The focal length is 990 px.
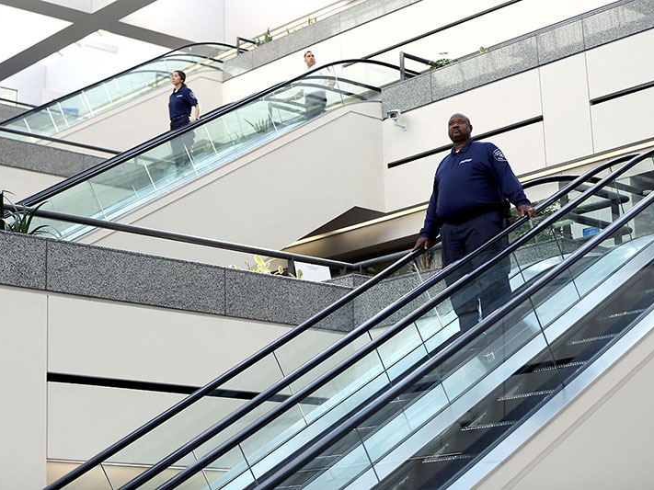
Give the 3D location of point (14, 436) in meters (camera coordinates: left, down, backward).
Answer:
(2.03, 1.24, -6.41)

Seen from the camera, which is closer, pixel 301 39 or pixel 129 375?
pixel 129 375

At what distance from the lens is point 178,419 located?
6.25 metres

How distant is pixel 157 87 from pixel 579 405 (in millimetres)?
11880

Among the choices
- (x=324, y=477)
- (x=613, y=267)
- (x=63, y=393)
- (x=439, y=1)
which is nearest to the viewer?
(x=324, y=477)

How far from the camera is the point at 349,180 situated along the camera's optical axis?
1267 centimetres

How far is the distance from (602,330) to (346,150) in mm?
7747

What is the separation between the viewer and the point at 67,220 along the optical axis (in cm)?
730

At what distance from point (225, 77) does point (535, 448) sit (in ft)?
44.8

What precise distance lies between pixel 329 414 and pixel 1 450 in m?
2.28

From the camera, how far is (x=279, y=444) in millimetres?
5517

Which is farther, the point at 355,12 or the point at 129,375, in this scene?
the point at 355,12

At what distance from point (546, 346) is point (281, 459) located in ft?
5.14

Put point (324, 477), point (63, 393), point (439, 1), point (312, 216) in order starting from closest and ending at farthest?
point (324, 477) → point (63, 393) → point (312, 216) → point (439, 1)

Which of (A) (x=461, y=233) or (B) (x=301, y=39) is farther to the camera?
(B) (x=301, y=39)

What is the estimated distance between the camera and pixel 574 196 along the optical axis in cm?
688

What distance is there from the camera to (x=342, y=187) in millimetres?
12549

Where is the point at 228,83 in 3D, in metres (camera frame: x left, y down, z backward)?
(1.74, -2.86, -17.47)

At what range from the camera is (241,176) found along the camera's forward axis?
36.6 ft

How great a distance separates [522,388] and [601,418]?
1.43 ft

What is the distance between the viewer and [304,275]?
907 centimetres

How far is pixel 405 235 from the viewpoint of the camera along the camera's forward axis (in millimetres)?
13119

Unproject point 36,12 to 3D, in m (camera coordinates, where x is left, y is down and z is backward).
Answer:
(5.20, -4.16, -17.63)
